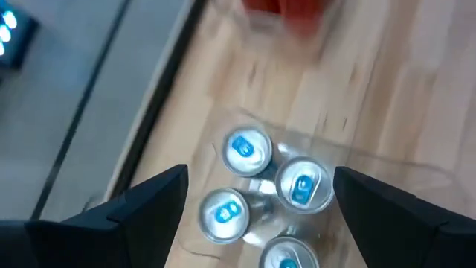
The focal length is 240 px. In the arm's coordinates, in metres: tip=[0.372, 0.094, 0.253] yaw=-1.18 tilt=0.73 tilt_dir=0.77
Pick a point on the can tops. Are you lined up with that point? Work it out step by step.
Can tops: at (247, 149)
Going straight down, the gripper lands at: (292, 196)
Error right in the image ≈ -0.040 m
Error up in the image ≈ 0.045 m
Image right, in the arm's axes = (cos(yaw), sin(yaw)) = (cos(-1.18), sin(-1.18)) = (0.381, -0.925)
Image up, in the arm's axes = (-sin(yaw), cos(yaw)) = (0.925, 0.381)
Move = error right * image right + error up * image up = -0.040 * (0.381, -0.925) + 0.045 * (0.925, 0.381) = (0.026, 0.054) m
Goal = tip + move = (0.372, 0.094) + (0.026, 0.054) = (0.398, 0.148) m
Length of the move = sqrt(0.026^2 + 0.054^2) = 0.060 m
Lined up (within 0.02 m)? 0.060 >= 0.02, so no
